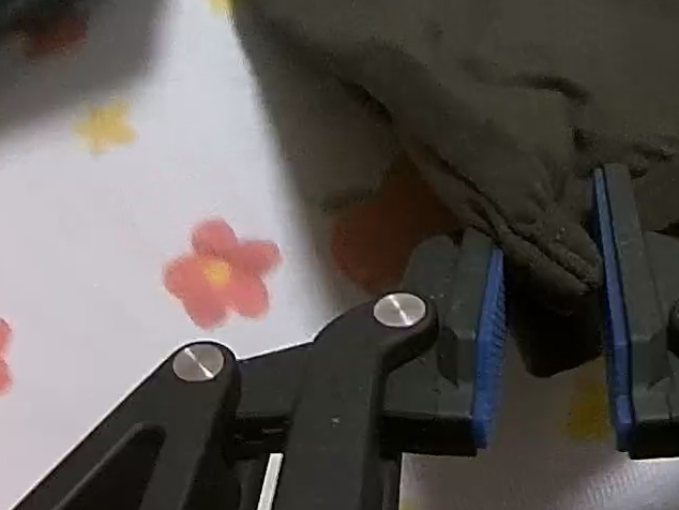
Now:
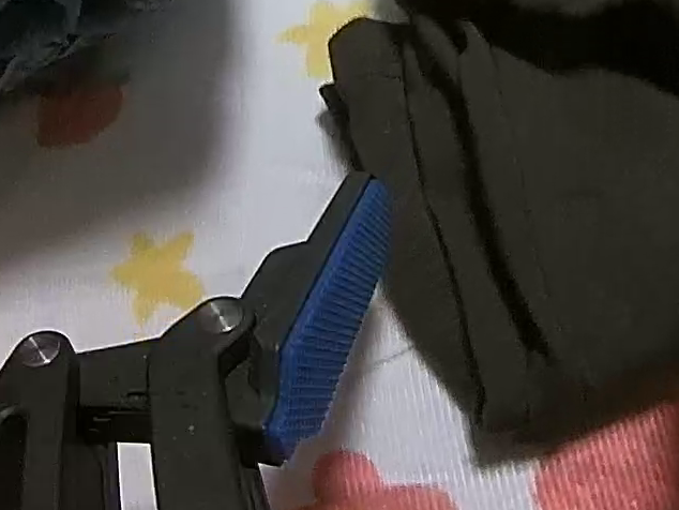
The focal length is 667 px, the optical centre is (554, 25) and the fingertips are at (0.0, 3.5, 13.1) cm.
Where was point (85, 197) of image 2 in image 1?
[59, 88]
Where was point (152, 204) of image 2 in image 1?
[107, 91]
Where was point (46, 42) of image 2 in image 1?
out of view
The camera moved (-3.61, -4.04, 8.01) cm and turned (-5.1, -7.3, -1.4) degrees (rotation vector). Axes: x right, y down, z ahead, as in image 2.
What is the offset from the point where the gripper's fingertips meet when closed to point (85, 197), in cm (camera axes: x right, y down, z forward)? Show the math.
Match in image 1: (59, 88)
Lens distortion: too large to triangulate
Estimated depth ~ 12.6 cm
Right of the camera ~ -11.2 cm
Down from the camera ~ 4.1 cm
Offset = (right, down, depth) - fingertips = (-11.2, 4.1, 12.6) - (0.0, 3.5, 13.1) = (-11.2, 0.6, -0.5) cm
Is that point where the fingertips would close? no
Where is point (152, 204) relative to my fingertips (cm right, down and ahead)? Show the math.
Match in image 1: (107, 91)
Lens distortion: too large to triangulate
Estimated depth ~ 12.9 cm
Right of the camera ~ -9.2 cm
Down from the camera ~ 4.1 cm
Offset = (right, down, depth) - fingertips = (-9.2, 4.1, 12.9) - (0.0, 3.5, 13.1) = (-9.2, 0.6, -0.2) cm
Is that point where the fingertips would close? no
